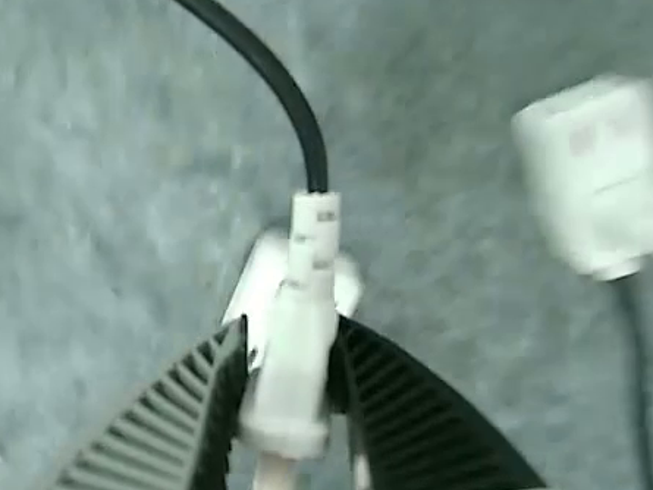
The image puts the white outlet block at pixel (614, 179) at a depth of 178 mm.
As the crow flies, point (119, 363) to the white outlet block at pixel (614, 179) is 152 mm.
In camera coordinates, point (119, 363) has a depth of 203 mm.
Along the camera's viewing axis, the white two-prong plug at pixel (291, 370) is 117 mm out.
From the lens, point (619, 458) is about 227 mm away.
